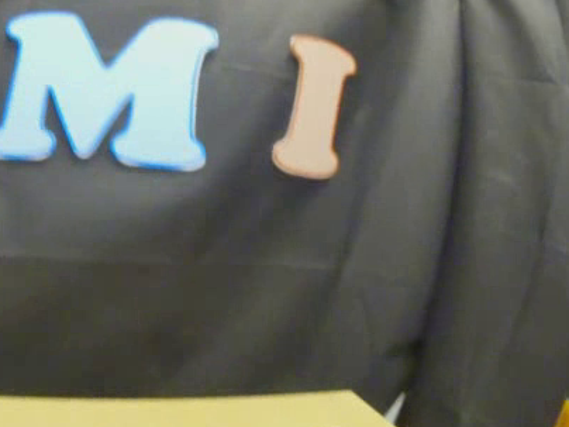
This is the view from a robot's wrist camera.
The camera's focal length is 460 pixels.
> The point at (224, 116) vs the point at (440, 205), which is nearer the lens? Answer in JSON.
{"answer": "point at (224, 116)"}
> Hey, which is nearer the camera, the point at (97, 264) or the point at (257, 213)? Answer in JSON.
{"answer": "point at (97, 264)"}
> Estimate depth: the point at (368, 31). [millimetres] A rough figure will do. Answer in JSON.
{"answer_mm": 1003}
> In this picture, how far from the camera is the point at (542, 398), in millimetres? A rough figure will do. Answer in JSON.
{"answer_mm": 880}
> What's the length of the vector from the point at (440, 205) to the point at (368, 31), in millimetres? A rough figure will do. Answer in JSON.
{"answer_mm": 499}
> What distance separates the point at (203, 137) from the camera, in millimetres? A rough figure will do. Answer in JSON.
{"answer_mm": 869}
> The point at (224, 116) and the point at (257, 213): distance, in millimetres? A rough figure will do. Answer in JSON.
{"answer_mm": 231}
